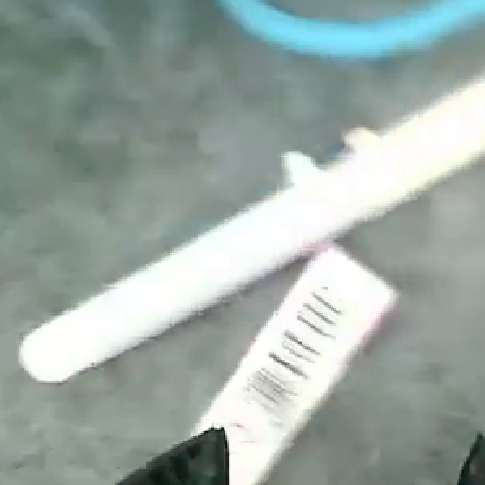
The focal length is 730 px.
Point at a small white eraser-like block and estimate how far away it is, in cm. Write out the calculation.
Pixel: (338, 302)
Edge pixels: (247, 352), (318, 402)
Span in pixels = √((318 − 247)² + (402 − 352)²) = 87 px
Real span ≈ 1.7 cm
Distance from the camera = focal length × real span / span in pixels = 730 × 1.7 / 87 = 14.3 cm
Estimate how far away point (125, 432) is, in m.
0.159
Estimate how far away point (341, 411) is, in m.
0.158
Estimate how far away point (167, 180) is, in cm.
14.5
